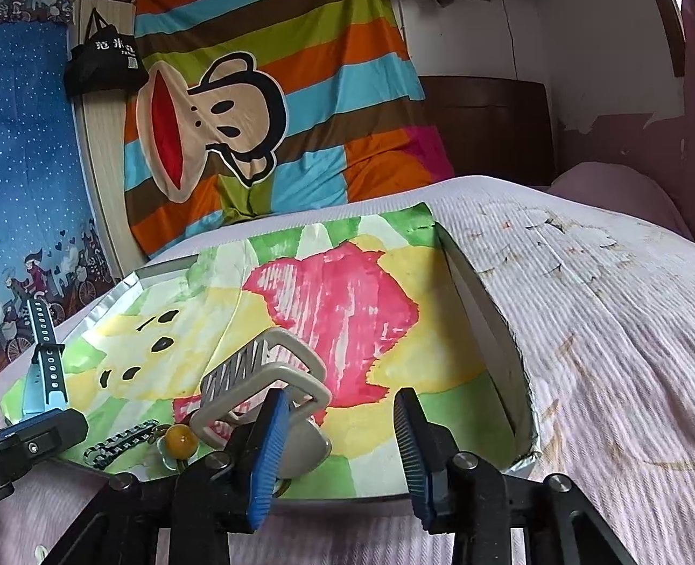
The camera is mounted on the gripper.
point x=159, y=241-point x=556, y=457 closer to camera: Point x=556, y=457
point x=181, y=380 vs point x=548, y=246 nearer: Point x=181, y=380
point x=120, y=145 depth (from camera): 43.1in
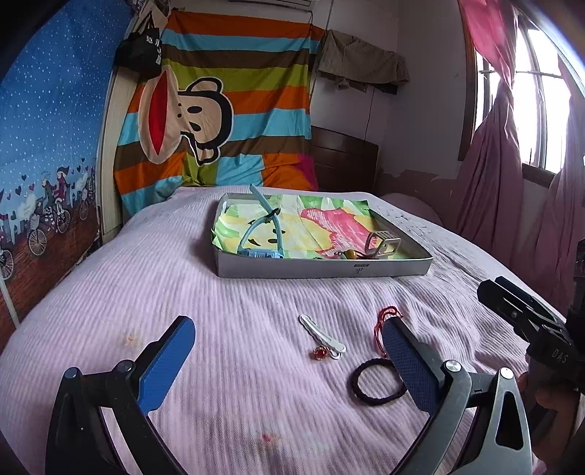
point x=284, y=178-point x=455, y=245 closer to camera: Point x=455, y=245
point x=221, y=77 vs point x=327, y=89 nearer: Point x=221, y=77
point x=478, y=284 depth (from camera): 12.0in
